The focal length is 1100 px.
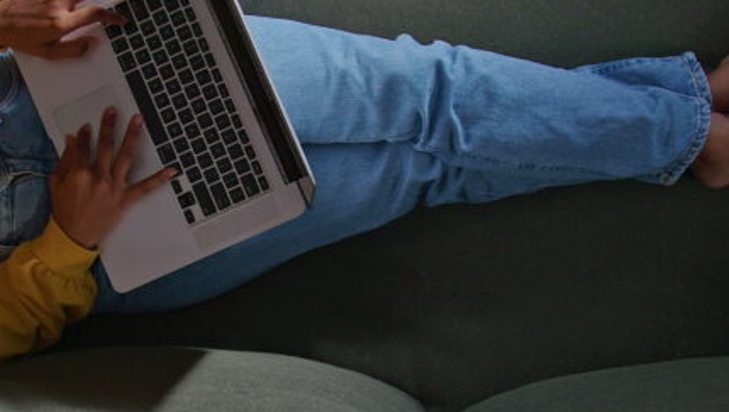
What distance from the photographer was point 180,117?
4.18ft

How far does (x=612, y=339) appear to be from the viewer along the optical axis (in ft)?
4.81

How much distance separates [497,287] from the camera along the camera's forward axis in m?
1.46

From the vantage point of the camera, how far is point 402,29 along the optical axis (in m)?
1.49

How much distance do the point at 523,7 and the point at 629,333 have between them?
445 millimetres

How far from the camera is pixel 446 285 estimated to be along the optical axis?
1455mm

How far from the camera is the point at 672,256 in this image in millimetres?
1473

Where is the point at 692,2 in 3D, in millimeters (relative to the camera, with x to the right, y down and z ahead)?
(417, -259, 1516)

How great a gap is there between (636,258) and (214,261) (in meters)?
0.55

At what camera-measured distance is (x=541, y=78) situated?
1.40m

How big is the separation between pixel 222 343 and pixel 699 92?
0.67 metres

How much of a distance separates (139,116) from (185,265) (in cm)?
18

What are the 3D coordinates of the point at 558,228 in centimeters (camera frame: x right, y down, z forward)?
(25, 3, 147)

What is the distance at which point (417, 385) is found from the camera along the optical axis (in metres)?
1.45

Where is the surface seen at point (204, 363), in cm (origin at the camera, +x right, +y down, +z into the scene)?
(-19, 19, 128)

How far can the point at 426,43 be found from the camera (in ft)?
4.90

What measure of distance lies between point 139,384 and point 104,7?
17.5 inches

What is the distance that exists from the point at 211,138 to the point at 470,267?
399 mm
